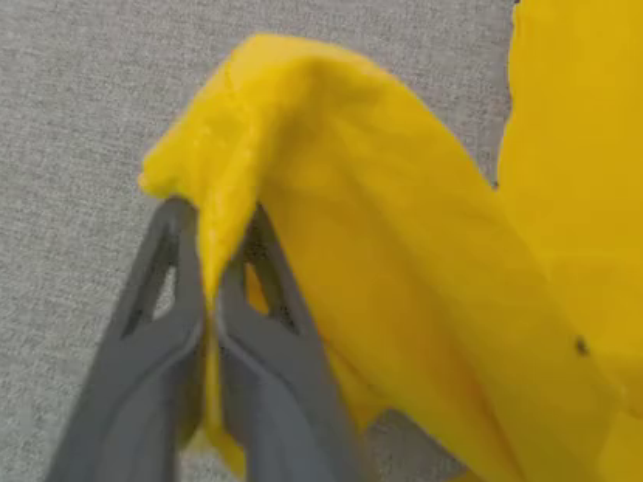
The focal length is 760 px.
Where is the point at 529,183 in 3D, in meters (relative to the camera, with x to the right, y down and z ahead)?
(0.050, -0.014, 0.192)

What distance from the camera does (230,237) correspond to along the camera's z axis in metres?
0.09

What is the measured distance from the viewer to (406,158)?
0.10m

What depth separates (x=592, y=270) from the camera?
17.8 centimetres

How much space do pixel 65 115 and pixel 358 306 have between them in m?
0.12

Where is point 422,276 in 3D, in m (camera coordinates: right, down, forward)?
(0.013, 0.005, 0.109)

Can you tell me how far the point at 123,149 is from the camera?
0.621 ft

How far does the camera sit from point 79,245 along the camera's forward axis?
0.18 metres

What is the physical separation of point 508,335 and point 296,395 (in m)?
0.05

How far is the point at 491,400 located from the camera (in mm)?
120

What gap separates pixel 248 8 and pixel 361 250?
126 millimetres

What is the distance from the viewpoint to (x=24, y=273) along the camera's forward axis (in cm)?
17.5

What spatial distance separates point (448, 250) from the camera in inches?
4.20

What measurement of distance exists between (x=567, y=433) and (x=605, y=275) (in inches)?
2.42

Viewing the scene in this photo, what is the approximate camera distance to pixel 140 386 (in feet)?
0.24

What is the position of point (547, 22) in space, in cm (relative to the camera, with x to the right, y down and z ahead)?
(6.3, -6.1, 21.3)
